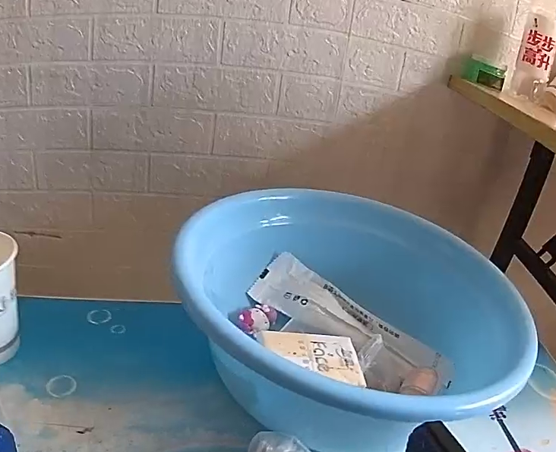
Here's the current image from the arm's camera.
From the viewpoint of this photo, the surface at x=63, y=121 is 703 mm away.
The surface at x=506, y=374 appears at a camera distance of 243 mm.
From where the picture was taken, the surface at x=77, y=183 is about 759 mm away.
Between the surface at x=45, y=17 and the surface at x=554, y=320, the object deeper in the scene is the surface at x=554, y=320.
